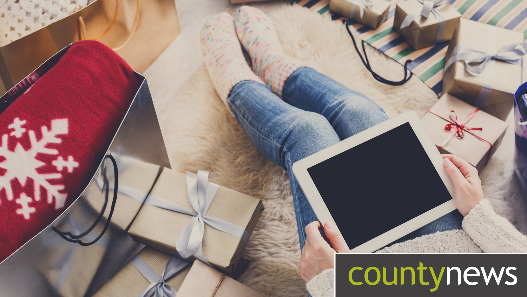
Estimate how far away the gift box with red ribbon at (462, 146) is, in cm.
82.8
